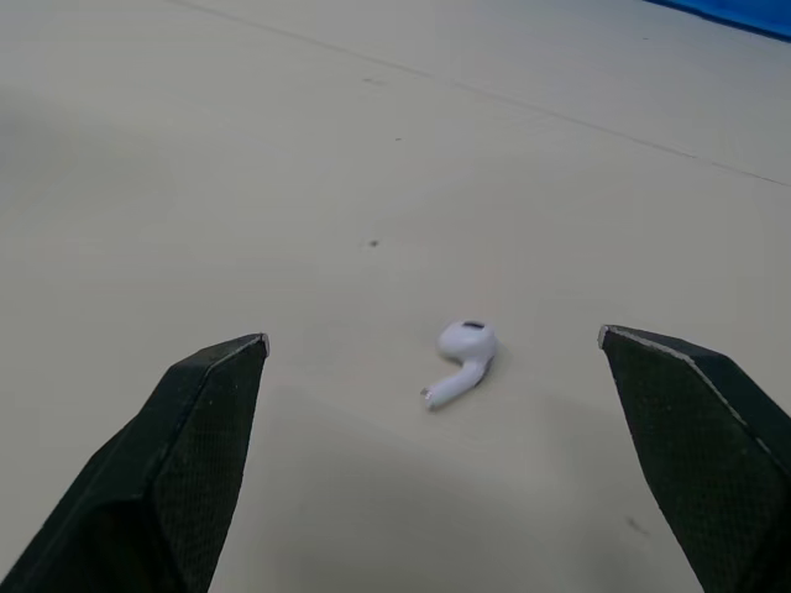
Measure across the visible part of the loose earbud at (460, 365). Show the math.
Real size: about 2.6 cm
Endpoints: (449, 403), (474, 322)
Size in the image = sqrt((474 - 449)^2 + (403 - 322)^2) = 85 px
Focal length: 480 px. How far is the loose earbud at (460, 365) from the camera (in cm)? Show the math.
Distance = focal length * real size / size in the image = 480 * 2.6 / 85 = 14.7 cm
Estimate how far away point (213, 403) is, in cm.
7.3
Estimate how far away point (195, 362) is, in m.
0.08
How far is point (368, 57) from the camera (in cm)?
28.1
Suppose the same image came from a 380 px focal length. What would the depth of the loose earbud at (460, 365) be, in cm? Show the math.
Distance = focal length * real size / size in the image = 380 * 2.6 / 85 = 11.6 cm
